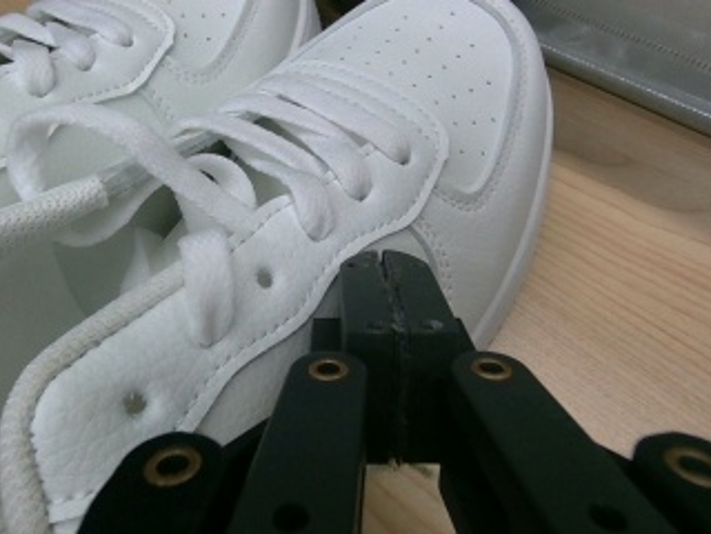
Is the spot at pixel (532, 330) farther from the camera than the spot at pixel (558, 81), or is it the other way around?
The spot at pixel (558, 81).
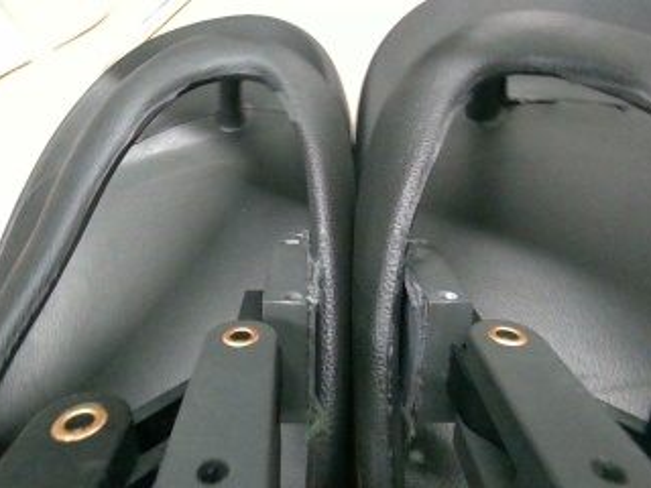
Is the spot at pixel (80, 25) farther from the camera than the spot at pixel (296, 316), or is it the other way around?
The spot at pixel (80, 25).
